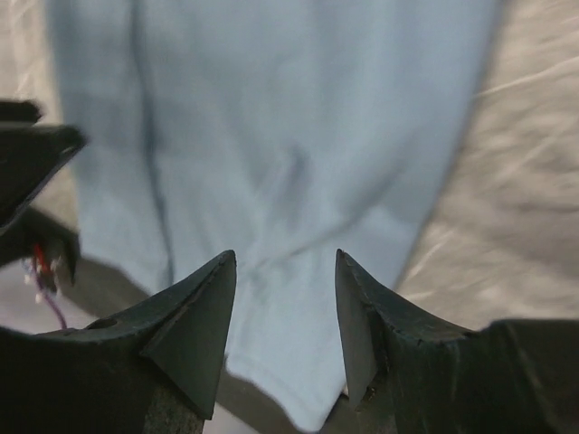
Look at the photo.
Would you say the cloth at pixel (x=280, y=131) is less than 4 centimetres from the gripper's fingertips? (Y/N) N.
